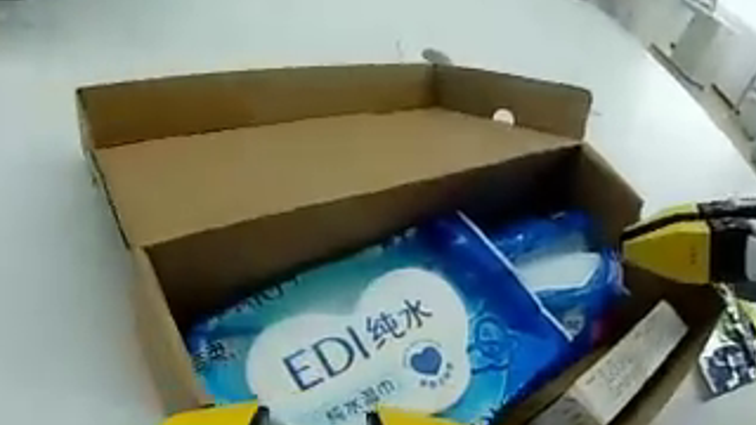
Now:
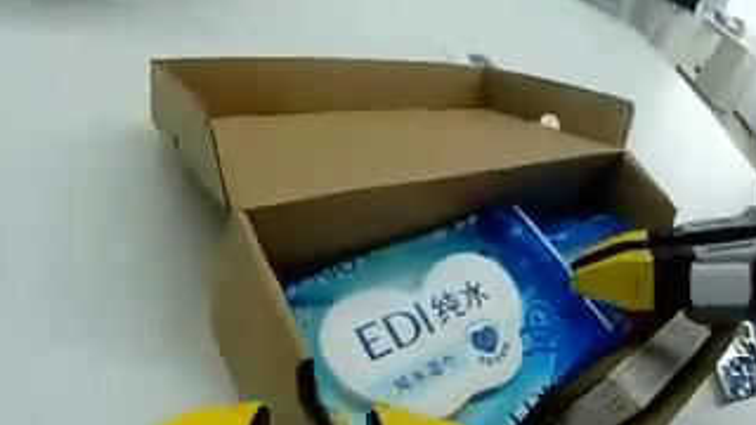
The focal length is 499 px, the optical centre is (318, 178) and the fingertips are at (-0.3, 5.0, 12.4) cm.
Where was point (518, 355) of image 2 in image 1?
[465, 375]
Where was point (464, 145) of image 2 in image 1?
[406, 150]
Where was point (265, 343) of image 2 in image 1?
[174, 383]
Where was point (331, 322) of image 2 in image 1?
[258, 352]
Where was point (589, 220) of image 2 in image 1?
[549, 219]
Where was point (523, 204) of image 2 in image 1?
[468, 210]
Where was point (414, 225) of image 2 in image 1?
[348, 242]
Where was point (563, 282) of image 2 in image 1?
[515, 292]
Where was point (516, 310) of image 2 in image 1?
[463, 326]
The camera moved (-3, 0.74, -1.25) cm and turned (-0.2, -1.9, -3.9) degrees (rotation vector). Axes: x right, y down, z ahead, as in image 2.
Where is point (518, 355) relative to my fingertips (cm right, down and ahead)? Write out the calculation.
Same point in image 1: (465, 375)
Lens distortion: too large to triangulate
Depth by eye ≈ 22.1 cm
Right of the camera ≈ 9.9 cm
Down from the camera ≈ 8.7 cm
From the fingertips = (right, down, depth) - fingertips = (9.9, 8.7, 22.1) - (-0.3, 5.0, 12.4) = (10.2, 3.7, 9.7) cm
Between the fingers? no
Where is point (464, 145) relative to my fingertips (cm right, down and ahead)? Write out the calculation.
Same point in image 1: (406, 150)
Lens distortion: too large to triangulate
Depth by eye ≈ 29.4 cm
Right of the camera ≈ 8.9 cm
Down from the camera ≈ -2.0 cm
From the fingertips = (right, down, depth) - fingertips = (8.9, -2.0, 29.4) - (-0.3, 5.0, 12.4) = (9.2, -7.0, 17.0) cm
Between the fingers? no
